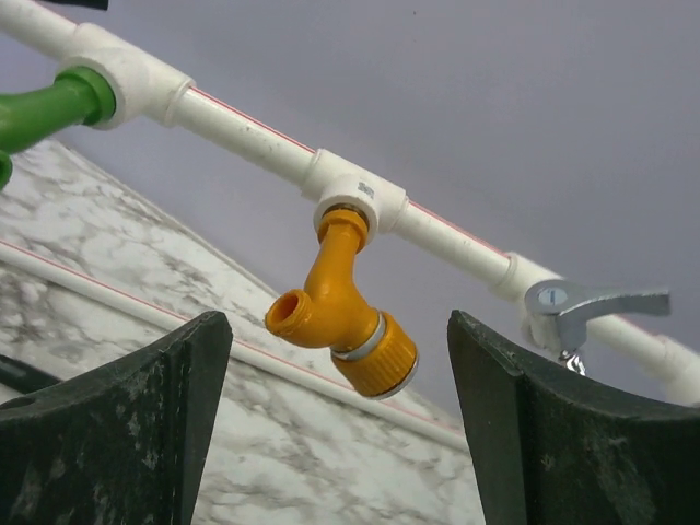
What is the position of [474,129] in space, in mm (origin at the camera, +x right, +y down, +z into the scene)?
(159, -180, 565)

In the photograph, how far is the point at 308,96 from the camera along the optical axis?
62.6cm

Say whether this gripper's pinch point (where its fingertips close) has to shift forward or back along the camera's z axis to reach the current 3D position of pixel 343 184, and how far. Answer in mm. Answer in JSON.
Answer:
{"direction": "forward", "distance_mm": 97}

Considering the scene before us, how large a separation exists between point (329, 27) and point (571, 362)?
53.1 centimetres

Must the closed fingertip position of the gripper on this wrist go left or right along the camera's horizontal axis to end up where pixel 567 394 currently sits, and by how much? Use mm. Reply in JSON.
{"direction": "right", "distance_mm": 43}

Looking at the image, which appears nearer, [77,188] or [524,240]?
[524,240]

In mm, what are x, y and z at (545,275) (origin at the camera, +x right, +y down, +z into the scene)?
(130, 6, 290)

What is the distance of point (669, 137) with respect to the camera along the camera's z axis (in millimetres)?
495

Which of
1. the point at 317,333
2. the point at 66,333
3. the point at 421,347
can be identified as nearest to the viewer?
the point at 317,333

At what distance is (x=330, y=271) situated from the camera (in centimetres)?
19.4

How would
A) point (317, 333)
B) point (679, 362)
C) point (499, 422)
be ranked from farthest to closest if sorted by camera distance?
point (679, 362), point (317, 333), point (499, 422)

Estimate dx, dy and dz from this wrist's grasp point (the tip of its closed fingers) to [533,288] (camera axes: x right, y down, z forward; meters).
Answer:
(0.106, -0.007, 0.089)

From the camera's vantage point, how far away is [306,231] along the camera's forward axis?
71.2 cm

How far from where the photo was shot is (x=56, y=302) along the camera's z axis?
541 mm

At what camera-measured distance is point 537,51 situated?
19.86 inches

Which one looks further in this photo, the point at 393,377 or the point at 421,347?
the point at 421,347

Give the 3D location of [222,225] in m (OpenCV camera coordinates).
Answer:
(-0.234, -0.071, 0.766)

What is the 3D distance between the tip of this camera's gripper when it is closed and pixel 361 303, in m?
0.047

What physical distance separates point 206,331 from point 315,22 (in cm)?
57.7

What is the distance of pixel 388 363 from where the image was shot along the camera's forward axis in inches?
7.70

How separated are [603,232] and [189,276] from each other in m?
0.615

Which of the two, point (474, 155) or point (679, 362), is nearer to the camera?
point (679, 362)

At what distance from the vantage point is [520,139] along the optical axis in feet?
1.802

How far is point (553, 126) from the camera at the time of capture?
530 mm

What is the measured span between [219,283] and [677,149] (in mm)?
666

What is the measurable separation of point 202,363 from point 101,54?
0.619 feet
